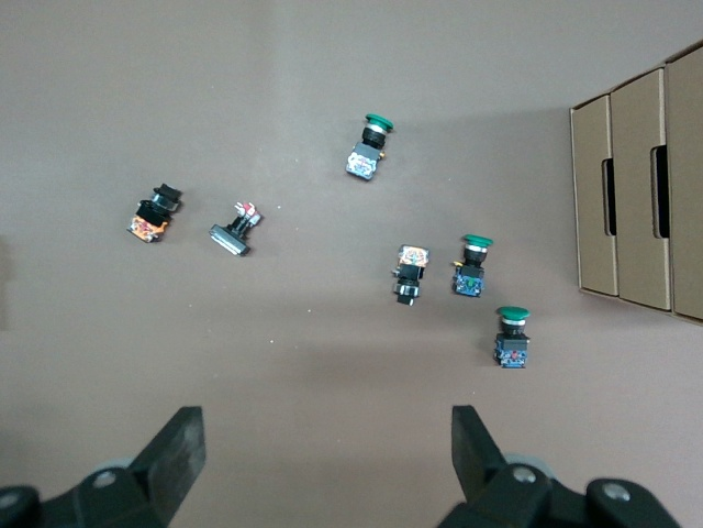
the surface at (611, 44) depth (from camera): 55 centimetres
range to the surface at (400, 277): 57 centimetres
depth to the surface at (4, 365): 59 centimetres
